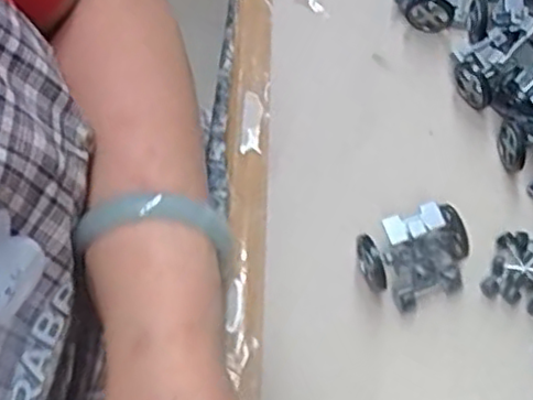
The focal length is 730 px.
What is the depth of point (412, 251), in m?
0.322
